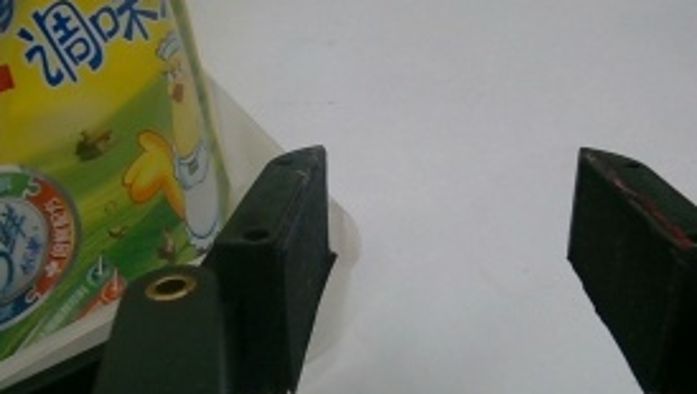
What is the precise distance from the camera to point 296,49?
0.38m

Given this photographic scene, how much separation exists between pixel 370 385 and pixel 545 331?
0.08m

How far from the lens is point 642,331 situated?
0.254 ft

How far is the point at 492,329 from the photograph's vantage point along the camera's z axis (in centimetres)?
22.7

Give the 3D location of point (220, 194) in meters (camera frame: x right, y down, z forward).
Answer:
(-0.052, -0.001, 0.233)

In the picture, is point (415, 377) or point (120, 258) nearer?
point (120, 258)

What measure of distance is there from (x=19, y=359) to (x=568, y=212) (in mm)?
233

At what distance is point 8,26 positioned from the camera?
0.461ft

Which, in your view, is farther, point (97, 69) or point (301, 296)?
point (97, 69)

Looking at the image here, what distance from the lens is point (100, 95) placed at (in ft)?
0.53

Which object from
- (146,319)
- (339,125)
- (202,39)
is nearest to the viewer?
(146,319)

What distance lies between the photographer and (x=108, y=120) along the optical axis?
0.17m

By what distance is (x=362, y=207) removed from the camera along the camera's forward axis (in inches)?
10.85

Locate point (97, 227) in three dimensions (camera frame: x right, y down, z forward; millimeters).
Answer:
(-74, 9, 171)

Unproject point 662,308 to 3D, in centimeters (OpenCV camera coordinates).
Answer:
(4.2, 1.5, 7.2)

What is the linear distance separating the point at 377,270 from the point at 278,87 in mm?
150

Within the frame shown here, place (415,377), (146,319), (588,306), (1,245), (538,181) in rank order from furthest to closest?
(538,181) → (588,306) → (415,377) → (1,245) → (146,319)

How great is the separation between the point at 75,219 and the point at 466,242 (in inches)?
6.46

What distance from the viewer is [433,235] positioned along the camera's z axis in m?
0.26

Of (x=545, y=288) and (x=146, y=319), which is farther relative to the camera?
(x=545, y=288)

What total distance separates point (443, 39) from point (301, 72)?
110mm

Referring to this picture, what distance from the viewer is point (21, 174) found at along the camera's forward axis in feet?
0.49

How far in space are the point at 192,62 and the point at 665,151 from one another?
0.866ft
